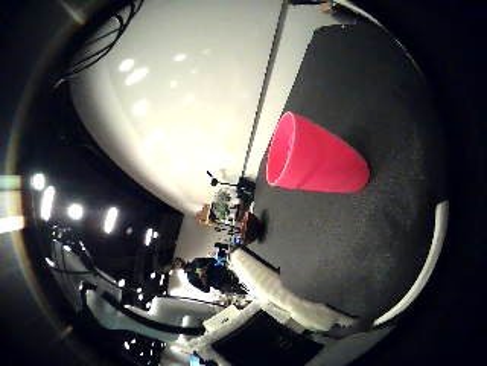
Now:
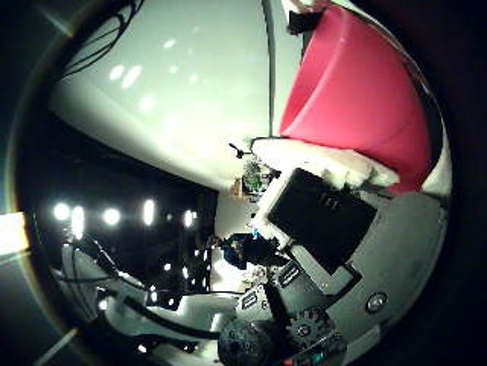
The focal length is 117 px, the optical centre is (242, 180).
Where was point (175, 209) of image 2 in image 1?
[137, 224]
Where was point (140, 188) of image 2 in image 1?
[108, 192]
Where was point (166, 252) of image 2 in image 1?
[121, 268]
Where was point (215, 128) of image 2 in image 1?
[196, 155]
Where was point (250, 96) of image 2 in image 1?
[233, 137]
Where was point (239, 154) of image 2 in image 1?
[213, 182]
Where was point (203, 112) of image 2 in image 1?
[190, 138]
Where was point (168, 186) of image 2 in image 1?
[134, 198]
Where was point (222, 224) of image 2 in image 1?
[184, 249]
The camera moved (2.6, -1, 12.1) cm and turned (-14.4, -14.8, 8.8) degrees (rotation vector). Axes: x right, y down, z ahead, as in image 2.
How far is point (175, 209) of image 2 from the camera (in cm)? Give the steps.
In image 1: (137, 224)
Lens distortion: too large to triangulate
Estimated depth ≈ 381.7 cm
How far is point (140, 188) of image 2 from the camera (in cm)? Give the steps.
In image 1: (108, 192)
Lens distortion: too large to triangulate
Estimated depth ≈ 254.1 cm
